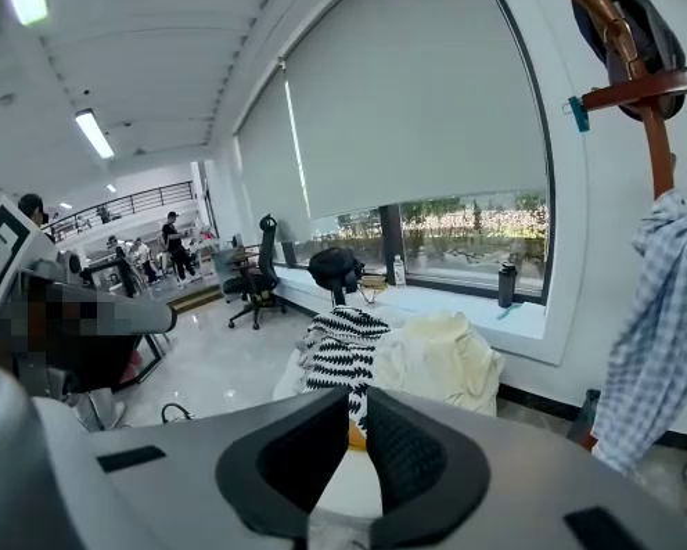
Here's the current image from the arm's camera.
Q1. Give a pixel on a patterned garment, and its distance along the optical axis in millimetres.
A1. (344, 344), 830 millimetres

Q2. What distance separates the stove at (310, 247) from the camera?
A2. no stove visible

